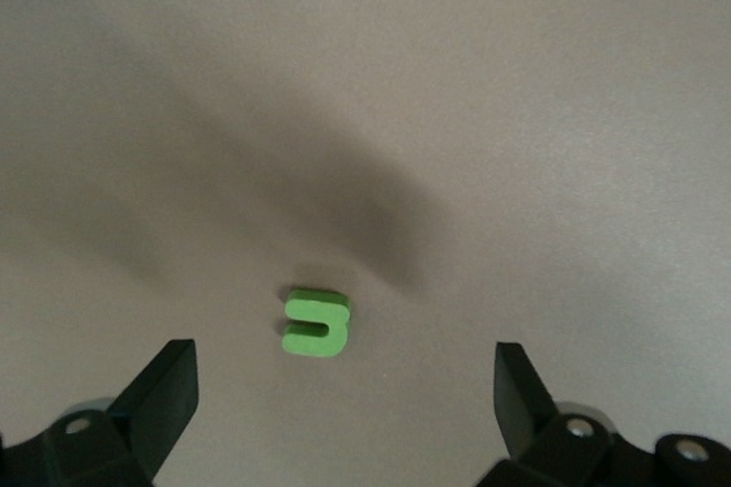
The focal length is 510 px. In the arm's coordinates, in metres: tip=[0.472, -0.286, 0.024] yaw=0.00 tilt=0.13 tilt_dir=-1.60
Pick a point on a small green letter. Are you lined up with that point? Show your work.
Small green letter: at (315, 323)
Going straight down, the gripper lands at: (349, 333)
Gap right in the image ≈ -0.014 m
Gap up in the image ≈ 0.001 m
Image right, in the arm's axes = (cos(yaw), sin(yaw)) = (cos(0.00), sin(0.00)) = (1.000, 0.000)
Image up, in the arm's axes = (-sin(yaw), cos(yaw)) = (0.000, 1.000)
Move = gap right · image right + gap up · image up = -0.014 · (1.000, 0.000) + 0.001 · (0.000, 1.000) = (-0.014, 0.001) m
Goal = tip + move = (0.472, -0.286) + (-0.014, 0.001) = (0.458, -0.285) m
Length of the move = √((-0.014)² + 0.001²) = 0.014 m
Lined up (within 0.02 m)? 0.014 < 0.02, so yes
